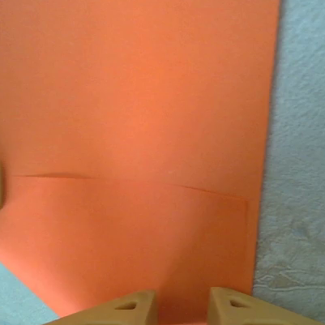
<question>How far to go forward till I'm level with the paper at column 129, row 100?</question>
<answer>About 0.9 inches.</answer>
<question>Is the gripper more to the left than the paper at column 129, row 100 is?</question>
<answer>no</answer>
